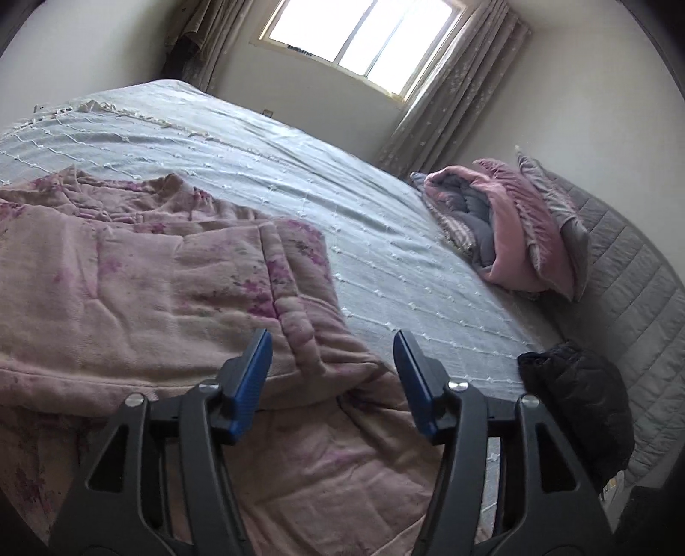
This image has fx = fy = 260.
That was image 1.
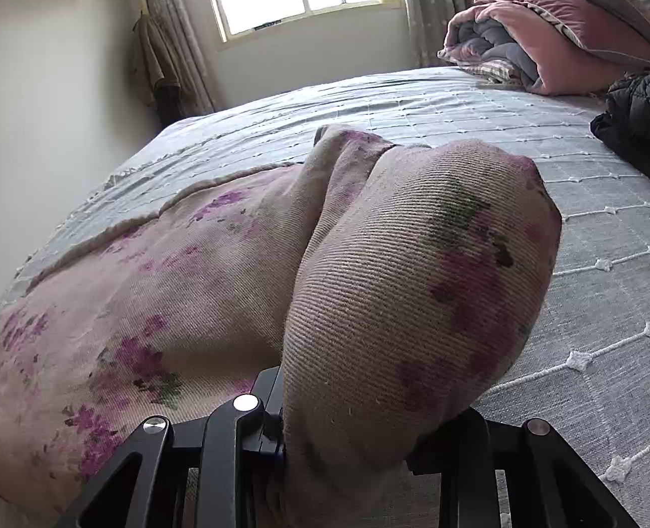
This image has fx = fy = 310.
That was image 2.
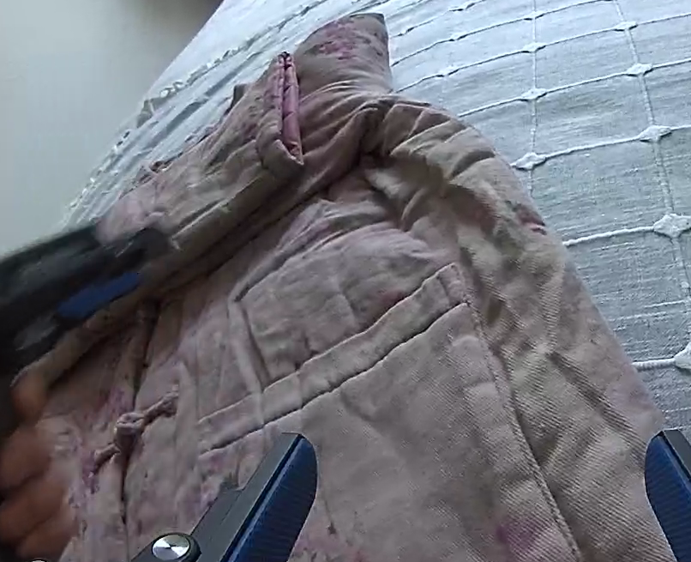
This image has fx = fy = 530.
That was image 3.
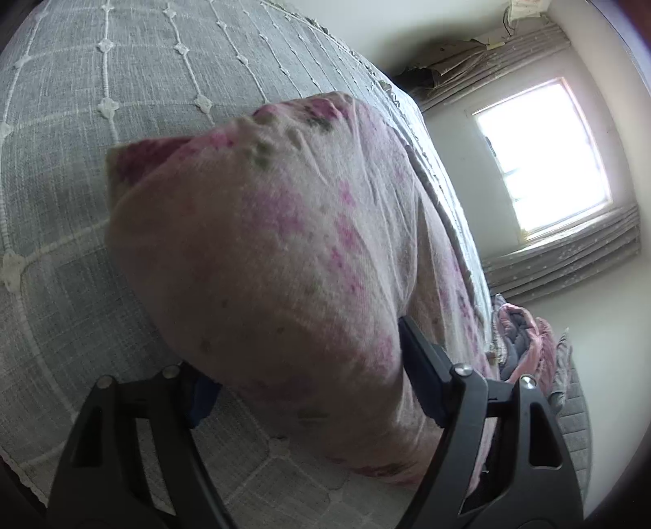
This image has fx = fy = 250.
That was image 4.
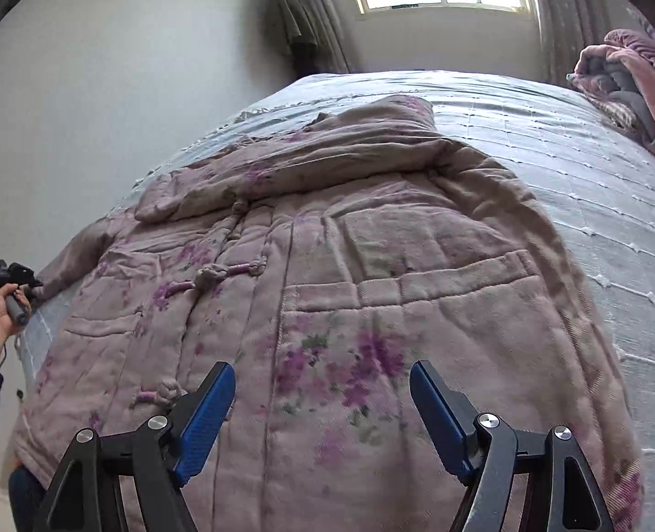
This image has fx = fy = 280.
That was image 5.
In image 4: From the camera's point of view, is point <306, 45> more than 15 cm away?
yes
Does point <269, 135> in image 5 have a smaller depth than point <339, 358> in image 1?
no
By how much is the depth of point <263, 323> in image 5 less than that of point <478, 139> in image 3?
8.0 cm
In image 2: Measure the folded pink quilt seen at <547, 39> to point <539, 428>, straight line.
about 92.3 cm
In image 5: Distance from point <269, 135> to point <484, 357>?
about 67.9 cm
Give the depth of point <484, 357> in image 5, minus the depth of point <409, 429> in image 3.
-7.6 cm
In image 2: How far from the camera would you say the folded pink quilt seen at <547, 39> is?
about 47.9 cm
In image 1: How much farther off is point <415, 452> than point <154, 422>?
about 13.0 cm
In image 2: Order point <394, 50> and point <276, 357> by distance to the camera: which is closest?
point <276, 357>
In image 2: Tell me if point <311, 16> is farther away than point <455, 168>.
yes
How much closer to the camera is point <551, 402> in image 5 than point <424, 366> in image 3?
12.2 cm
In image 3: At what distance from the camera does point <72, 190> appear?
about 167.7 cm
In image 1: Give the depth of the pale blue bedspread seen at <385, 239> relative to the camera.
about 60.9 cm
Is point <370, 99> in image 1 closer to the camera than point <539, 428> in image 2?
no
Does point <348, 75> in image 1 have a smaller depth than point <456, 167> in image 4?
yes
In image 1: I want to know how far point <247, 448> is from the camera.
about 14.1 cm
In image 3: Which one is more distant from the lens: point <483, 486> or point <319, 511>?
point <319, 511>
